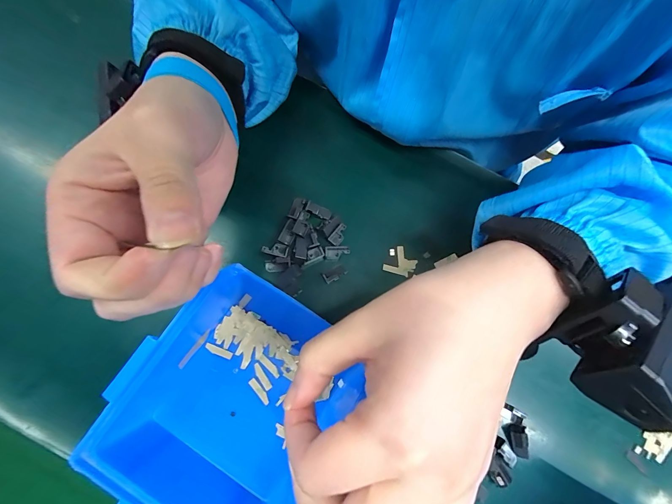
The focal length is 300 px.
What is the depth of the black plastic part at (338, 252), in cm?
24.7
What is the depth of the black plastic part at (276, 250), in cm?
24.6
